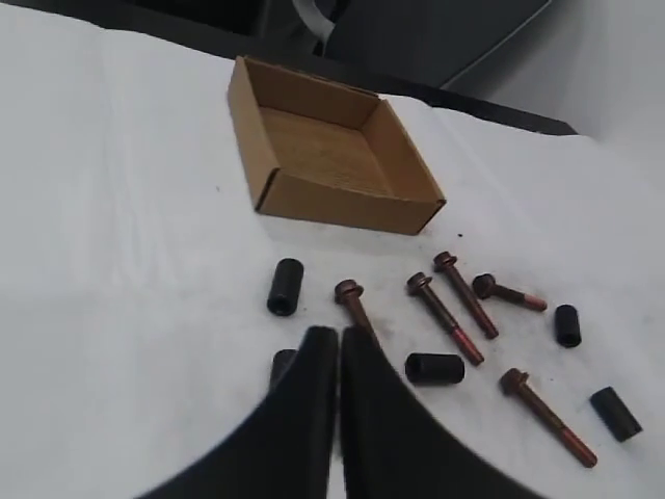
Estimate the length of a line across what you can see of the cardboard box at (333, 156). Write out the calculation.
Physical span ≈ 17.1 cm
Endpoints: (234, 130), (435, 183)
Span in the image = √((435 − 234)² + (183 − 130)²) = 208 px
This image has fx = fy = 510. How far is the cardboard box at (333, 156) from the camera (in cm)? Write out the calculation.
Depth = focal length × physical span ÷ span in the image = 510 × 17.1 ÷ 208 = 41.9 cm
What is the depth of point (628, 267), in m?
0.578
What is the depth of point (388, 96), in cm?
63.1
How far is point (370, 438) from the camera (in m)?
0.073
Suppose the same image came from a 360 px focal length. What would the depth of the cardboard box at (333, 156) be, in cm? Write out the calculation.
Depth = focal length × physical span ÷ span in the image = 360 × 17.1 ÷ 208 = 29.6 cm
